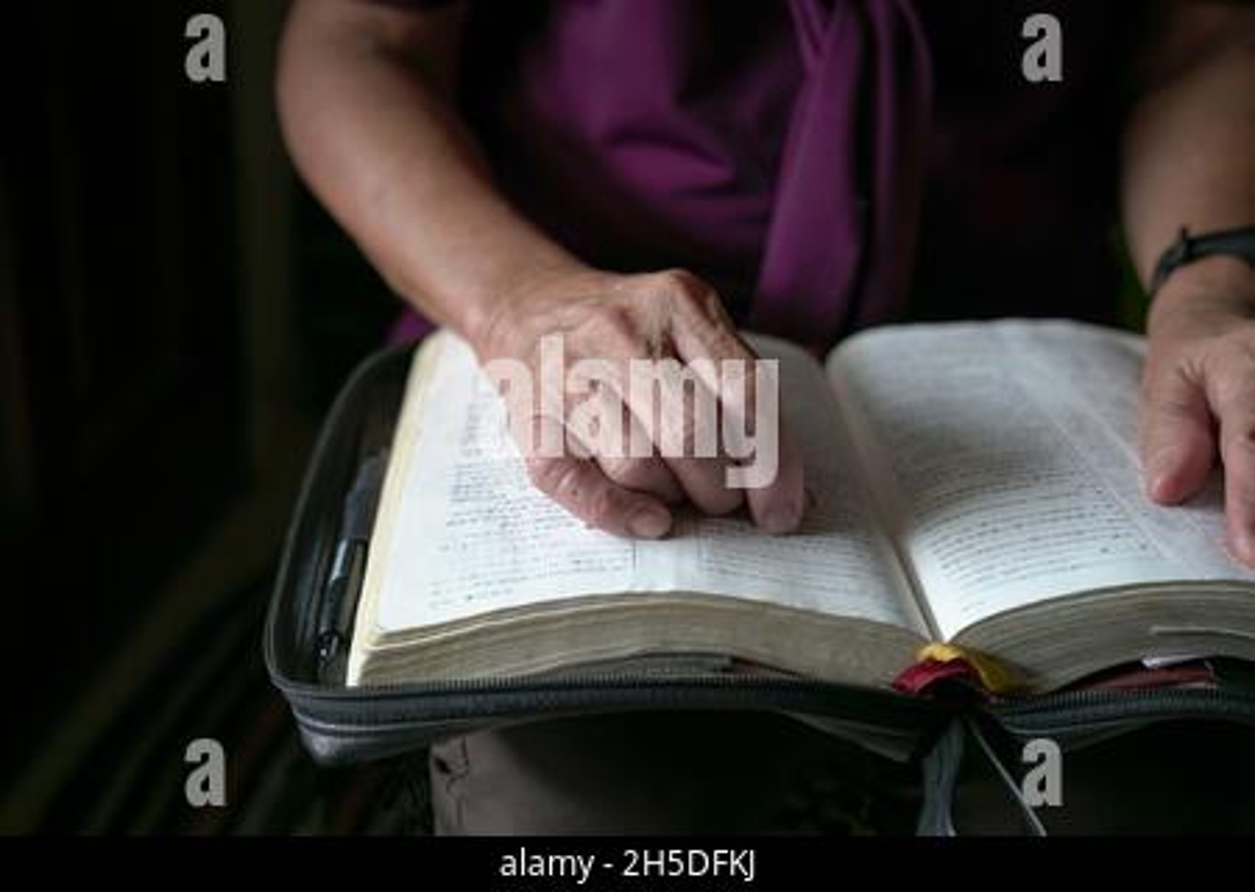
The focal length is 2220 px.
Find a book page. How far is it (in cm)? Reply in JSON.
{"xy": [564, 558], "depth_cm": 59.5}
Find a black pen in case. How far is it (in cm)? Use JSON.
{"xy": [350, 561], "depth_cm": 64.8}
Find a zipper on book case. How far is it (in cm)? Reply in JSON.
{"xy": [603, 698], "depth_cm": 57.0}
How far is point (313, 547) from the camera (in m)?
0.66
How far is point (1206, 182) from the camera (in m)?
0.79
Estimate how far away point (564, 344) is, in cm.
64.6
